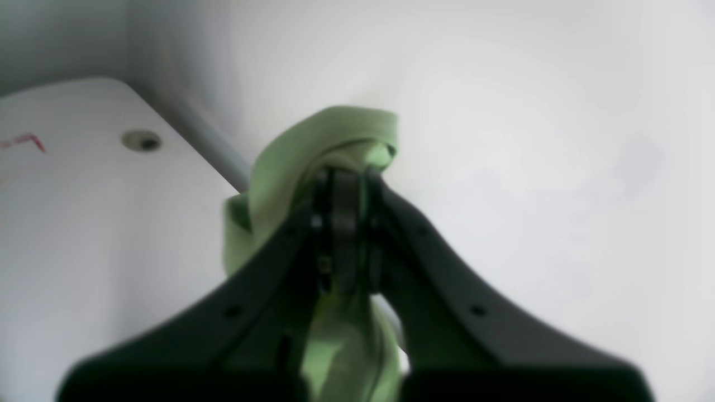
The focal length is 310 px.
Guess how far the spot at [120, 317] is from the lens.
1. 937 millimetres
2. 454 millimetres
3. 652 millimetres
4. 316 millimetres

2

Looking at this photo, is the spot at [25, 341] farther from the camera than the spot at [258, 320]?
1. Yes
2. No

1

What depth does the camera see the spot at [454, 121] at?
1. 2135 millimetres
2. 1013 millimetres
3. 481 millimetres

3

distance camera the spot at [214, 178]
1. 703 millimetres
2. 1272 millimetres

1

What's farther from the viewpoint: the spot at [623, 216] or the spot at [232, 162]?
1. the spot at [623, 216]
2. the spot at [232, 162]

2

